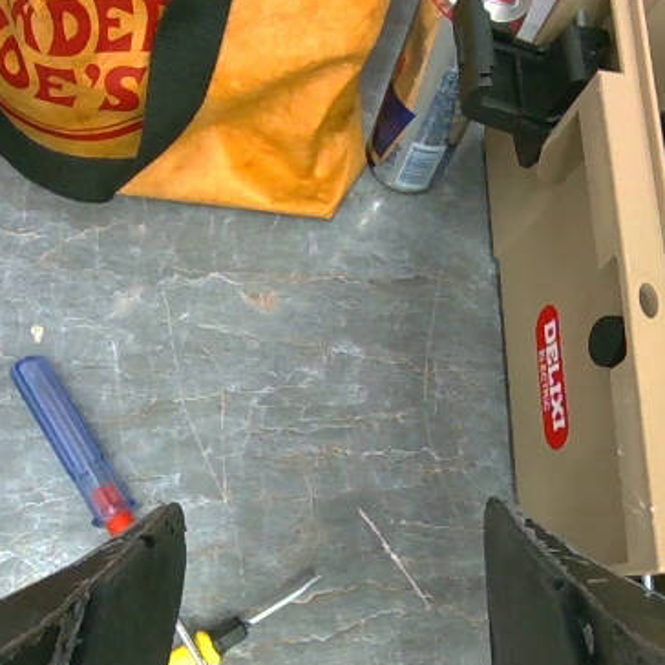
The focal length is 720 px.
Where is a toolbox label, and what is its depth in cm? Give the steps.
Pixel: (554, 393)
Opposite edges: (545, 308), (558, 448)
Apparent span = √((558 - 545)² + (448 - 308)²) = 141 px
Actual span ≈ 7.7 cm
Depth = focal length · actual span / apparent span = 720 · 7.7 / 141 = 39.3 cm
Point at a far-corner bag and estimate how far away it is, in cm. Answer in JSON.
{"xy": [189, 95], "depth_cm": 33.5}
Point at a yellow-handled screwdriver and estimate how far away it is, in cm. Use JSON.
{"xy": [229, 634], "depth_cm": 36.3}
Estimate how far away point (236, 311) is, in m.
0.42
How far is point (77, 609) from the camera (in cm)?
9.1
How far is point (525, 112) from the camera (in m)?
0.33
